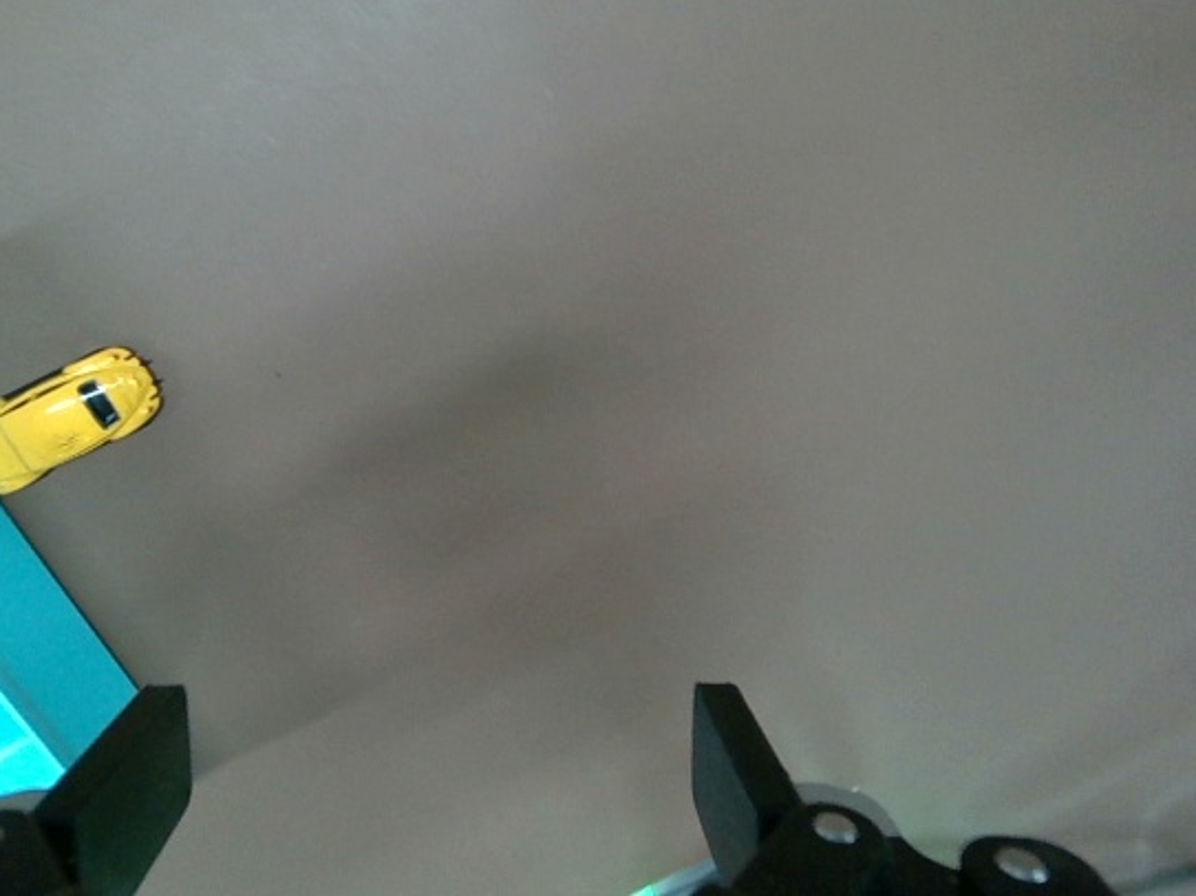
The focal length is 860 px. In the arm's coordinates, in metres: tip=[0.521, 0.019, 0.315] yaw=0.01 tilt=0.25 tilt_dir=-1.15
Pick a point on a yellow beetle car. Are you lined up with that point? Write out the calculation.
Yellow beetle car: pixel (60, 420)
Spot straight below the gripper: (418, 309)
Offset right in the picture ≈ -0.187 m
Offset up in the picture ≈ -0.044 m
Picture right, in the arm's axes = (cos(yaw), sin(yaw)) = (cos(0.01), sin(0.01)) = (1.000, 0.010)
Picture up, in the arm's axes = (-sin(yaw), cos(yaw)) = (-0.010, 1.000)
Move = offset right × picture right + offset up × picture up = -0.187 × (1.000, 0.010) + (-0.044) × (-0.010, 1.000) = (-0.187, -0.046) m
New position = tip + move = (0.521, 0.019) + (-0.187, -0.046) = (0.334, -0.027) m
Distance to move = √((-0.187)² + (-0.046)²) = 0.193 m
Lined up (within 0.02 m)? 0.193 ≥ 0.02, so no
